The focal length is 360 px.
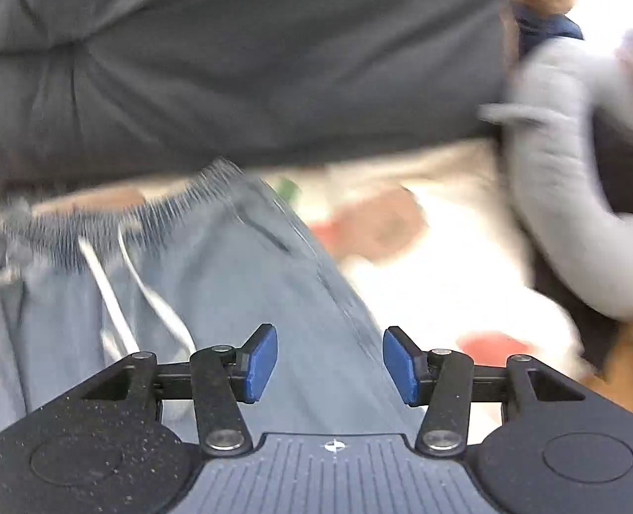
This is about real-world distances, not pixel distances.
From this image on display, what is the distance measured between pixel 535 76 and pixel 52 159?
21.87 inches

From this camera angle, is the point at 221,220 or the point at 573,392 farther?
the point at 221,220

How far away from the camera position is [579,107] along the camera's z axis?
0.25 metres

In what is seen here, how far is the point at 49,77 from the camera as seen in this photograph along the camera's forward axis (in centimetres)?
29.6

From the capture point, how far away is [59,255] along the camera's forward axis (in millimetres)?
352

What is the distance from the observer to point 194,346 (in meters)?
0.31

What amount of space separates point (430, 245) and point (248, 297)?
178mm

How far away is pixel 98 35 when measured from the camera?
0.27m

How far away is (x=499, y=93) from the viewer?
26.3 centimetres

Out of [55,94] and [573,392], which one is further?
[55,94]

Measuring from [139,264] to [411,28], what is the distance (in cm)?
33.0

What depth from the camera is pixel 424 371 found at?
9.4cm

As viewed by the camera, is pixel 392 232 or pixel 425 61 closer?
pixel 425 61

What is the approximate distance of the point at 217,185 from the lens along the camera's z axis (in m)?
0.38

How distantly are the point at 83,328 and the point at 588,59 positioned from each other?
591 millimetres

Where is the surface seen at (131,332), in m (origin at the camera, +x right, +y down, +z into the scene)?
(-0.176, 0.071, 0.310)

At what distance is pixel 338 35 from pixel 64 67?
30.1 cm

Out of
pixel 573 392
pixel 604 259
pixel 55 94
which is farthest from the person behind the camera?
pixel 55 94

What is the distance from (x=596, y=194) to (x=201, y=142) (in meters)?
0.38

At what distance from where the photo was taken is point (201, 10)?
247 mm

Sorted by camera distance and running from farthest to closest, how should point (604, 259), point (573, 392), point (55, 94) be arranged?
point (55, 94) → point (604, 259) → point (573, 392)

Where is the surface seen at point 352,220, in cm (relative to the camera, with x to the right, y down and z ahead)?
(3.7, -3.7, 37.0)

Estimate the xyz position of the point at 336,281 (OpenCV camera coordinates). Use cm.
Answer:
(1.9, 2.3, 34.3)
